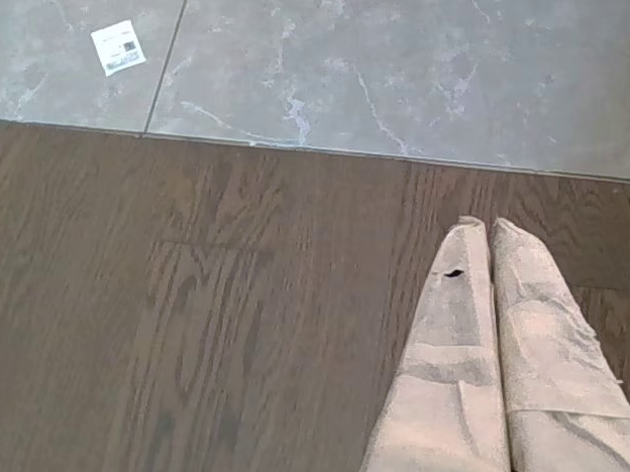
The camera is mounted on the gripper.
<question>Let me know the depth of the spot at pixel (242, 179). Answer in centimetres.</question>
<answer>80.5 centimetres</answer>
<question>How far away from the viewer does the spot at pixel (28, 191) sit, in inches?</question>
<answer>33.2 inches</answer>
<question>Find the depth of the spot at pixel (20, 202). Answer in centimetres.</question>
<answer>83.9 centimetres</answer>
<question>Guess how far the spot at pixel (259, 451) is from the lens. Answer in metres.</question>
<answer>0.677 metres</answer>
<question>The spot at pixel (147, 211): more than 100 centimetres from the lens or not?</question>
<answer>No</answer>
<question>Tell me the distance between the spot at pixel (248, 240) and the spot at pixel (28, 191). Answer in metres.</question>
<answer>0.276 metres</answer>
